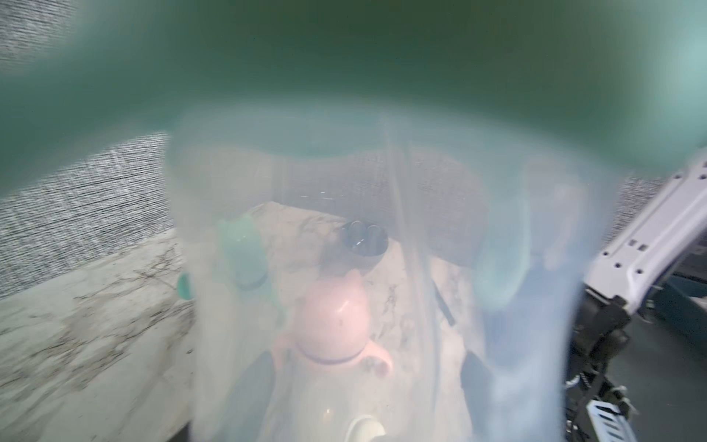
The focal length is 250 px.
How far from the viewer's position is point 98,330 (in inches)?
12.57

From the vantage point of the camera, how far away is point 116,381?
27.5cm

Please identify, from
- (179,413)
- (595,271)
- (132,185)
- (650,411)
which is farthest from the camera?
(132,185)

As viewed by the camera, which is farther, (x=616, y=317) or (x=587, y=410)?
(x=587, y=410)

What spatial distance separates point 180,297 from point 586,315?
1.862ft

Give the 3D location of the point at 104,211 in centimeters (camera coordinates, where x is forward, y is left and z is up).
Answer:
(44.9, 46.9, 2.3)

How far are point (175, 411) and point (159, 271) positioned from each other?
0.241 m

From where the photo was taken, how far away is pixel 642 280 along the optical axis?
281 mm

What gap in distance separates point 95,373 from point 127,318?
0.075m

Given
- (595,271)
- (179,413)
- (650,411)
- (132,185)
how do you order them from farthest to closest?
(132,185) → (650,411) → (595,271) → (179,413)

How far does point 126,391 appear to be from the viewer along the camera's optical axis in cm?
26.9

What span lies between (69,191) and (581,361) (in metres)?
0.811

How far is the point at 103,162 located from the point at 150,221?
12.7 centimetres

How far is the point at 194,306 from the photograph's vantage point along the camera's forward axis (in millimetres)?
373

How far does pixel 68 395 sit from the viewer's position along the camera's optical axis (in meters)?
0.258

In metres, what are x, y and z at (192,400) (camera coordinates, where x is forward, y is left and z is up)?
(0.273, 0.187, -0.182)

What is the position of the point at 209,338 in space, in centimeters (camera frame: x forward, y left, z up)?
(30.5, 18.8, -13.2)

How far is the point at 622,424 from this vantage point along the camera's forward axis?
329mm

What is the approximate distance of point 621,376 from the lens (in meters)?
0.392

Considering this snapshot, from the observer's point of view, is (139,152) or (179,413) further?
(139,152)

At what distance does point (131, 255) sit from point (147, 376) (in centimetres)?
24.8

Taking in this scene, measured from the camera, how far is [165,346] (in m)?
0.316

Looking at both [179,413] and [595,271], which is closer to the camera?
[179,413]
